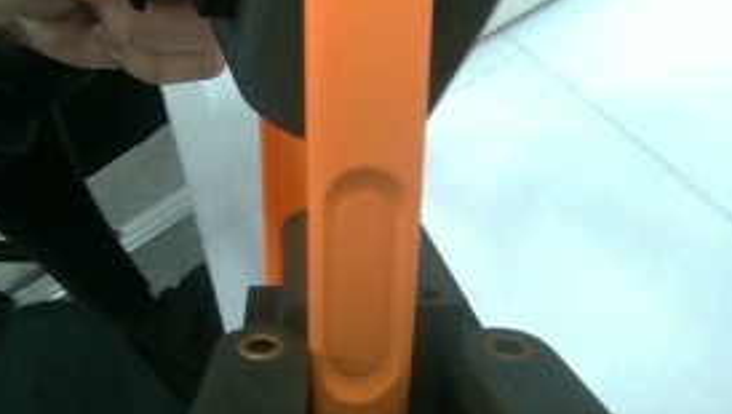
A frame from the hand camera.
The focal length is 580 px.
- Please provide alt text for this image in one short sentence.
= A close view of gripper hardware above a pale floor, with part of a hand visible at the upper left.
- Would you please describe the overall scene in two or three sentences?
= A vertical bar with a recessed, rounded slot stands in the foreground among dark mechanical parts, two of which have metal-rimmed holes. A bright, pale surface with thin seam lines lies to the right. On the left, part of a person's hand and several dark shapes are visible.
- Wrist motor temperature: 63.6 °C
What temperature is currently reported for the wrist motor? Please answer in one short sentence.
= The wrist motor temperature is reported as 63.6 °C.
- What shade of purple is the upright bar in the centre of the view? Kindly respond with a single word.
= Orange
- Find the depth of the spot at pixel <530, 150>. Answer in inches.
= 10.8
- which one closer to camera, the spot at pixel <605, 46> or the point near <370, 174>?
= point near <370, 174>
